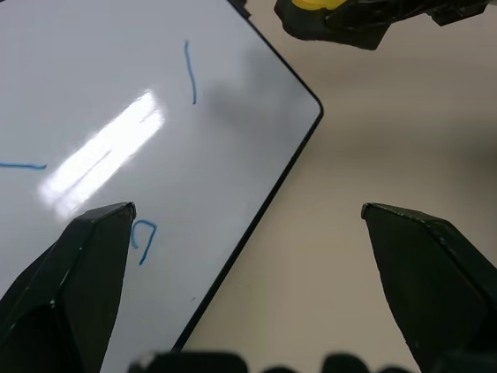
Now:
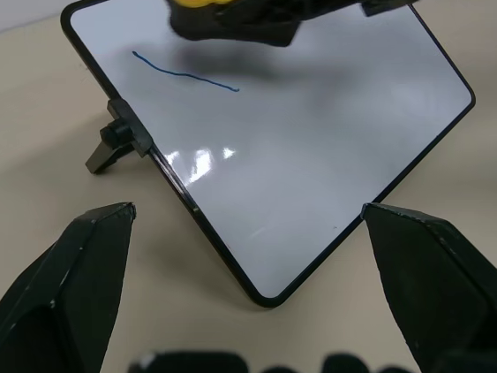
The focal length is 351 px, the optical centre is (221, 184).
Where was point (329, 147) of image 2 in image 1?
[158, 204]
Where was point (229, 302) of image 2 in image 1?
out of view
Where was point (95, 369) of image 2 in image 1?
on the gripper
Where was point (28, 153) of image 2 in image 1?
out of view
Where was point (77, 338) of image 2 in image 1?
on the gripper
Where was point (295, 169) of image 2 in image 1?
hidden
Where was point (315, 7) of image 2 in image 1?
moved
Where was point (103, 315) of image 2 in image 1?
on the gripper
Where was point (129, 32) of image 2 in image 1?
out of view
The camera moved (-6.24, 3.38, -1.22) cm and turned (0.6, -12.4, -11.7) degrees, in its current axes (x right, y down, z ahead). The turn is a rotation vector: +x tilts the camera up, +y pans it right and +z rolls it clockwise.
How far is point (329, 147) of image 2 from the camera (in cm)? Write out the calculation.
Same point in image 1: (158, 204)
Lens distortion: small
Without the rotation = (158, 204) rotated by (-0.6, 12.4, 11.7) degrees = (231, 202)
Parallax in x = 231 - 329 = -98 px
Pixels from centre = 231 - 221 = 10 px
Depth = (focal length · move right - pixels from centre · move ahead) / parallax = (351 · (-6.24) - 10 · (-1.22)) / (-98) = (-2190.24 - (-12.2)) / (-98) = -2178.04 / (-98) = 22.2 cm
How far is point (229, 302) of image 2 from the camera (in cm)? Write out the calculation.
Same point in image 1: out of view, so can't triangulate
Depth by eye ≈ 18.5 cm
